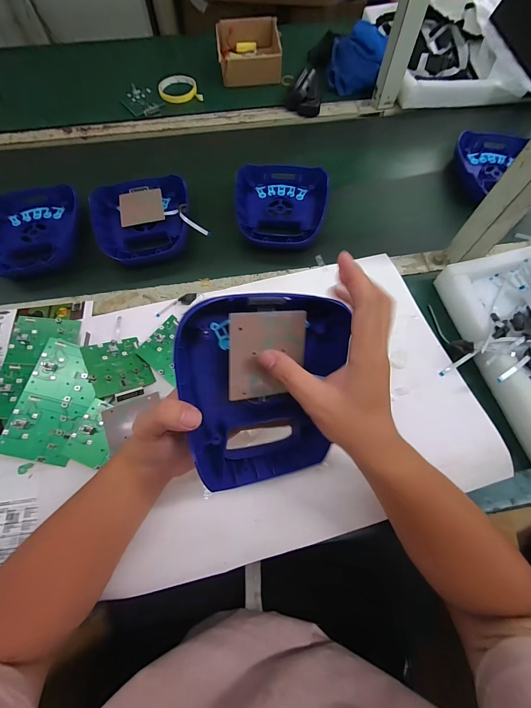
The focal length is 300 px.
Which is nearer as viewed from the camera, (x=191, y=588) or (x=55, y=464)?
(x=55, y=464)

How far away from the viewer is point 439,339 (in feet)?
1.441

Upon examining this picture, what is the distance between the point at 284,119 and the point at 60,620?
34.66 inches

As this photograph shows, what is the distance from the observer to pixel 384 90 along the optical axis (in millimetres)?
630

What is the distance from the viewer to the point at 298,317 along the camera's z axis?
0.276 metres

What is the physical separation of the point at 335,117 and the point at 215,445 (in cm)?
75.8

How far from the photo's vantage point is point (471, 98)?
2.106 feet

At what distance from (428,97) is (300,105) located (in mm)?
272

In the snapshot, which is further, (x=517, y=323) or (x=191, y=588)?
(x=191, y=588)

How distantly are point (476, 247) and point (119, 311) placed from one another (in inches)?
21.93

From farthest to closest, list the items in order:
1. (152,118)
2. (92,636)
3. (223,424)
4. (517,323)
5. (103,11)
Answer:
(103,11) > (152,118) > (92,636) > (517,323) > (223,424)

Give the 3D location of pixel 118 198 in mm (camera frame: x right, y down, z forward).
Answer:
(-266, -282, 538)

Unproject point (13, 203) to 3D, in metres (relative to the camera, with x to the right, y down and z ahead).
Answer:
(-0.447, -0.266, 0.525)

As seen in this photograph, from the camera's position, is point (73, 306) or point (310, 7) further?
point (310, 7)

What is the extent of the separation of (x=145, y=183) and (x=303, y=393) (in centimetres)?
53.0

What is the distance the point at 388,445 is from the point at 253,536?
204 mm

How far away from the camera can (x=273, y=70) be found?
67.0 cm

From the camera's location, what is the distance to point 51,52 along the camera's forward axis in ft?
2.173

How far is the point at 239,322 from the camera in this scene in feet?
0.835

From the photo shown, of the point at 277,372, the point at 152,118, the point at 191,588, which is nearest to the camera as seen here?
the point at 277,372

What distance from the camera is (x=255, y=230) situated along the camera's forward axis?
512 millimetres

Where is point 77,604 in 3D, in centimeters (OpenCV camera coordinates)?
(-17.2, 23.0, 27.2)

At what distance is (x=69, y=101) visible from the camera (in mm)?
717
